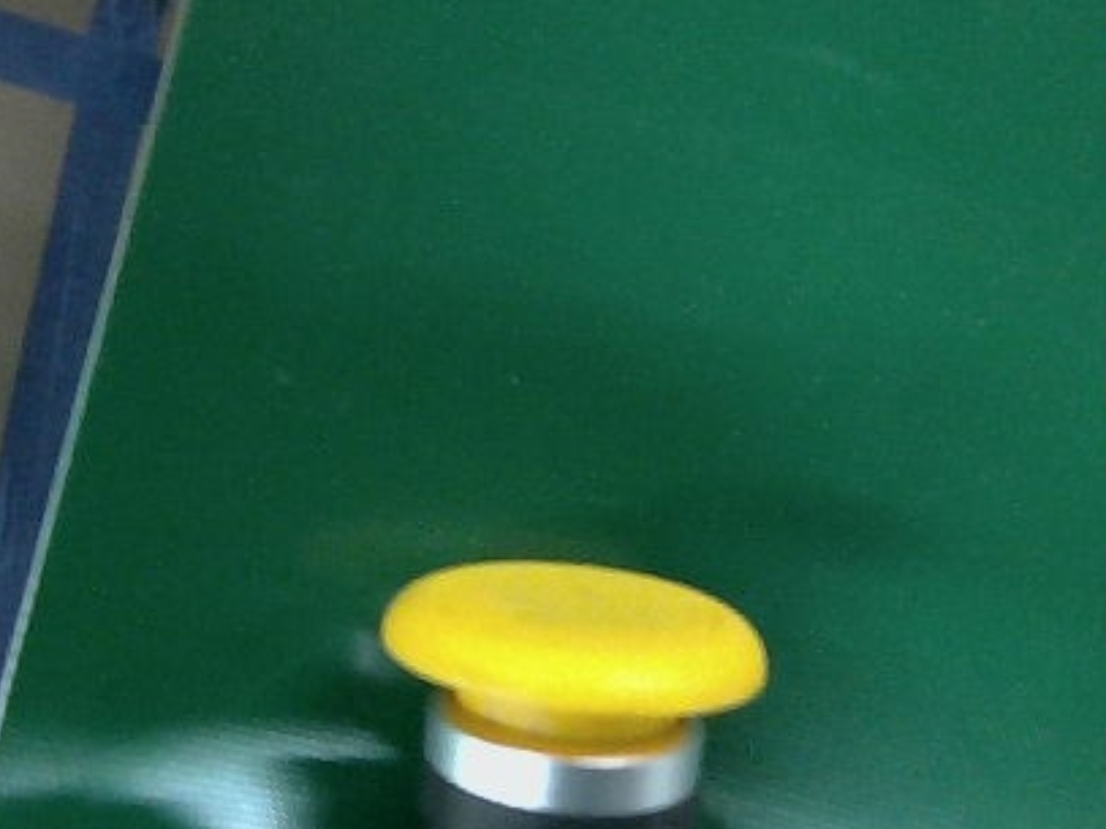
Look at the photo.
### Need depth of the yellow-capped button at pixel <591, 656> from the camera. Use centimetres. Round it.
12 cm

